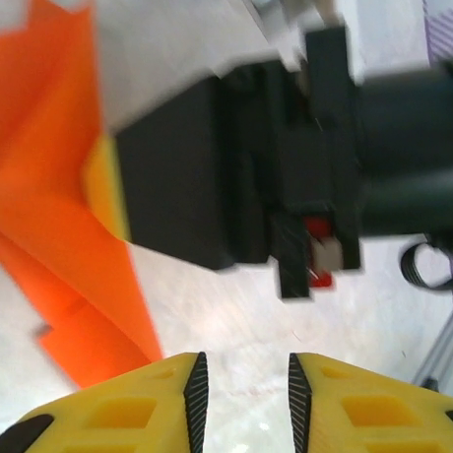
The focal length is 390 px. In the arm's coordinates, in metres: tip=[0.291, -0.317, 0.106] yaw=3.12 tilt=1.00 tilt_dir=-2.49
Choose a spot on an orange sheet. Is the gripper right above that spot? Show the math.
Orange sheet: at (19, 111)
Spot straight below the gripper: (74, 333)
Gap right in the picture ≈ -0.025 m
Gap up in the picture ≈ 0.079 m
Picture right, in the arm's axes = (cos(yaw), sin(yaw)) = (cos(3.12), sin(3.12)) = (-1.000, 0.022)
Picture up, in the arm's axes = (-sin(yaw), cos(yaw)) = (-0.022, -1.000)
Move = gap right * picture right + gap up * picture up = -0.025 * (-1.000, 0.022) + 0.079 * (-0.022, -1.000) = (0.023, -0.080) m
Goal = tip + move = (0.291, -0.317) + (0.023, -0.080) = (0.314, -0.397) m
Length of the move = sqrt(0.023^2 + (-0.080)^2) = 0.083 m
Lined up (within 0.02 m)? 0.083 >= 0.02, so no
